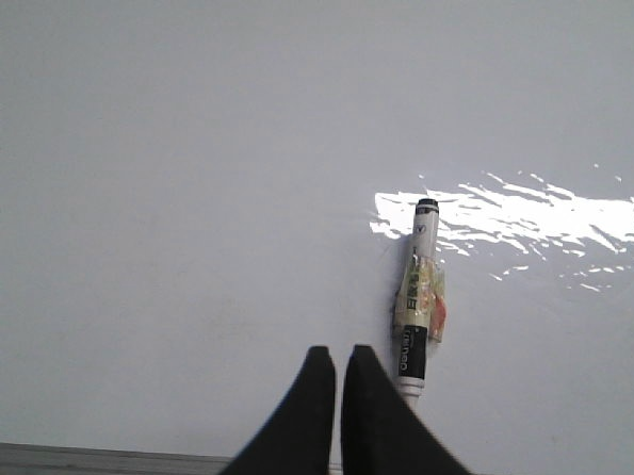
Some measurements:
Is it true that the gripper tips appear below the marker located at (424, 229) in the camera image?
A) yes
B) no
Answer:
A) yes
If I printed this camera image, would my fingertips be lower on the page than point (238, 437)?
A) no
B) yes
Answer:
A) no
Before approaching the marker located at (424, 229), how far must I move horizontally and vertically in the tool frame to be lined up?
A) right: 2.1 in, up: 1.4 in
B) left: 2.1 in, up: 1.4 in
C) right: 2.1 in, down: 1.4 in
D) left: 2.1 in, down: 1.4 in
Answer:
C) right: 2.1 in, down: 1.4 in
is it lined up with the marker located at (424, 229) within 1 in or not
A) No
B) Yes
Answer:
A) No
